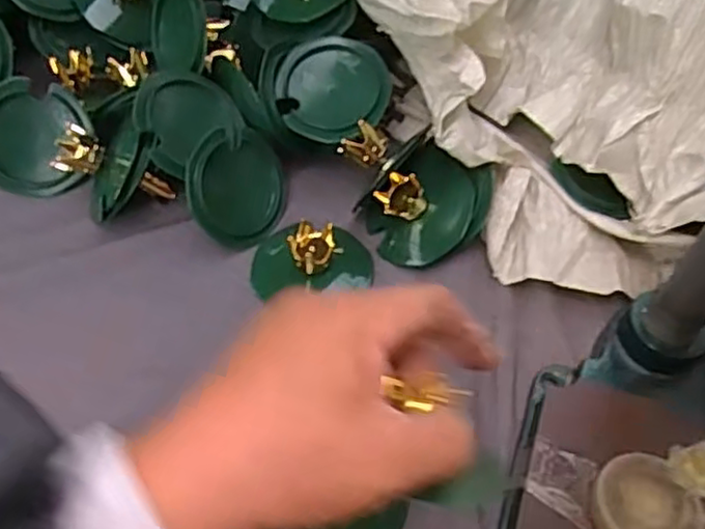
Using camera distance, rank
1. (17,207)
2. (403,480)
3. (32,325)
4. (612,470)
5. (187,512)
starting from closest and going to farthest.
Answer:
(187,512)
(403,480)
(612,470)
(32,325)
(17,207)

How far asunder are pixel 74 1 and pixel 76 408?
0.32 meters

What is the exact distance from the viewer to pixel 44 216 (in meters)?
0.47

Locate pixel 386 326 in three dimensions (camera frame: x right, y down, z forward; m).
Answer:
(0.012, 0.021, 0.242)

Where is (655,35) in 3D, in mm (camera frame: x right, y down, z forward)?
(190, -143, 443)

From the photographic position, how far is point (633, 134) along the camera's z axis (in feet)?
1.51

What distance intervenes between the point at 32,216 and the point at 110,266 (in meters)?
0.07

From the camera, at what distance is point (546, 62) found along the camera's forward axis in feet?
1.69

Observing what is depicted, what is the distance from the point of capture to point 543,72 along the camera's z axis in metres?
0.52

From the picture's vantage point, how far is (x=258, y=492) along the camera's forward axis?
215 millimetres

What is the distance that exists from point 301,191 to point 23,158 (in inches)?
7.25

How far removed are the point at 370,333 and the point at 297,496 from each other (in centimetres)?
5.7

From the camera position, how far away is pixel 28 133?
465 mm

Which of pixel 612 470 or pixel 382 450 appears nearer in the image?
pixel 382 450

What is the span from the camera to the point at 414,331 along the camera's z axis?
9.86 inches

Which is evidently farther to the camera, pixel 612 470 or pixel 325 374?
pixel 612 470

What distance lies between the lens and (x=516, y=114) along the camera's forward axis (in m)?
0.52

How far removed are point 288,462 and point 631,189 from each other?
1.132ft

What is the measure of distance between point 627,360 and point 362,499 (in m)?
0.23

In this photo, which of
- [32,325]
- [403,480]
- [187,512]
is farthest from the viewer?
[32,325]

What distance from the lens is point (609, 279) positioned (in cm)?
43.7

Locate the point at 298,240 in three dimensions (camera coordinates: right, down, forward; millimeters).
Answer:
(-33, -15, 435)

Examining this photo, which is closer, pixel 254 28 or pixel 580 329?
pixel 580 329
